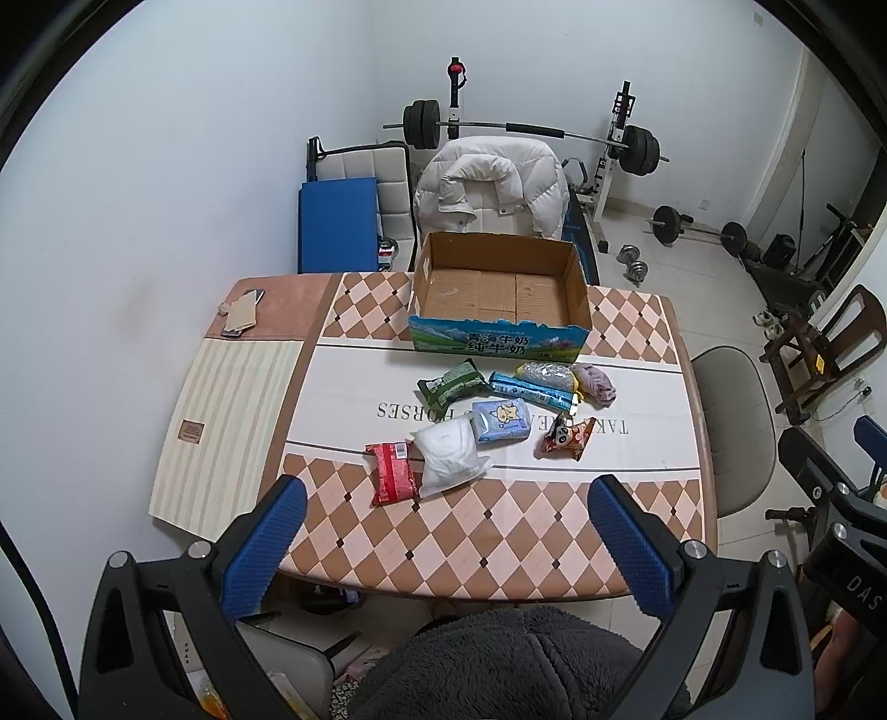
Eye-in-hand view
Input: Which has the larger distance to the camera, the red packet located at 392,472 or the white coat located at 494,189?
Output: The more distant is the white coat.
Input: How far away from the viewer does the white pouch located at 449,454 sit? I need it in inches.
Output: It's about 20.6in away.
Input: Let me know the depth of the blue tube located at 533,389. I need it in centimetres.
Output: Estimated at 60.3cm.
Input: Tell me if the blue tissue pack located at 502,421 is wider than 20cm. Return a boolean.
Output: False
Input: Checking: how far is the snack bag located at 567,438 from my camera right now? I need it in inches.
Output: It's about 20.7in away.
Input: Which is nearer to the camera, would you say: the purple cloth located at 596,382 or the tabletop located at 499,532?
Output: Closer: the tabletop
